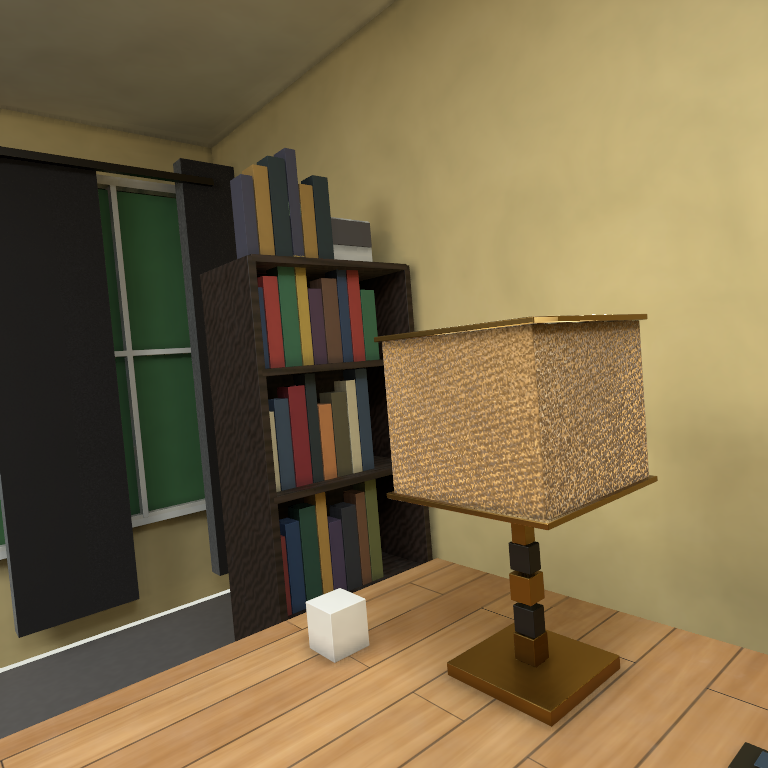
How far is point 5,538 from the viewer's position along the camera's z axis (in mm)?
2738

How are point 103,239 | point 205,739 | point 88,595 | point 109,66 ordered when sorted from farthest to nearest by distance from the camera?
point 103,239 > point 88,595 > point 109,66 > point 205,739

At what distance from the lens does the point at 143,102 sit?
2941 mm

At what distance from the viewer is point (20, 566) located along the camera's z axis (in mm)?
2708

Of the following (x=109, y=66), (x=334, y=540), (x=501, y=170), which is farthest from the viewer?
(x=109, y=66)

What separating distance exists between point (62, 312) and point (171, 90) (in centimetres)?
123.6

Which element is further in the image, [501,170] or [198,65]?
[198,65]

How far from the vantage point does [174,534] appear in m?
3.405

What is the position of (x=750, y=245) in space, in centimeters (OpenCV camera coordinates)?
(91.8, -34.7, 142.5)

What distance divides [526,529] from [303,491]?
111.2 centimetres

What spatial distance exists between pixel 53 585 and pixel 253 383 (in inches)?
70.40

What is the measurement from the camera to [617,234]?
1678mm

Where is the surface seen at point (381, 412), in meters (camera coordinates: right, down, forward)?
(-0.011, 0.125, 2.502)

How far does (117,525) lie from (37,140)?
2.064m

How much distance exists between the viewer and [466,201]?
2.095 m

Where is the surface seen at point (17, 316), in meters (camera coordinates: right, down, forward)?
(-1.754, -0.323, 2.722)

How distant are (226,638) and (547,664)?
238.2cm

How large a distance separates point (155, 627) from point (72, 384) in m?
1.410

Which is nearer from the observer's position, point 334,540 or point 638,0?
point 638,0

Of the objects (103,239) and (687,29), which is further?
(103,239)

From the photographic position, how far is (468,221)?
209.6cm

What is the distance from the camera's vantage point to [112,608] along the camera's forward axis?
317.2 centimetres

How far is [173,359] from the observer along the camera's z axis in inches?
132.60
